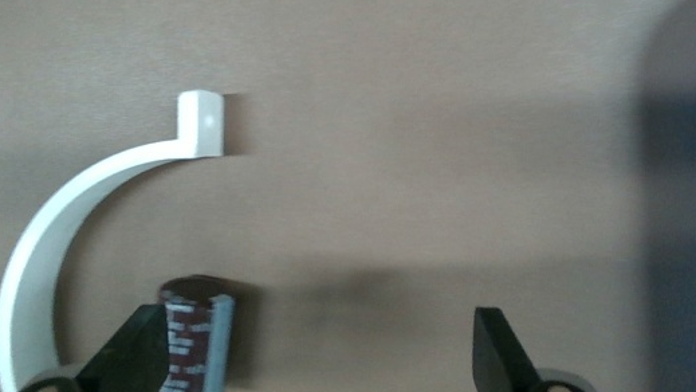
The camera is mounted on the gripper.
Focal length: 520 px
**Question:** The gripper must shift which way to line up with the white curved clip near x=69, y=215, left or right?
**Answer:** Left.

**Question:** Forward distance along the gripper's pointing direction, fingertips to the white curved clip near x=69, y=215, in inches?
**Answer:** 1.7 in.

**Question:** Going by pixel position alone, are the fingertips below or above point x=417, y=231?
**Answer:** Below.

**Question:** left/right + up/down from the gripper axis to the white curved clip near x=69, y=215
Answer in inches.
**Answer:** Left: 4.0 in and up: 1.1 in.

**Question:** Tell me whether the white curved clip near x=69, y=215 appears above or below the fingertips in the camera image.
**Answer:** Above.

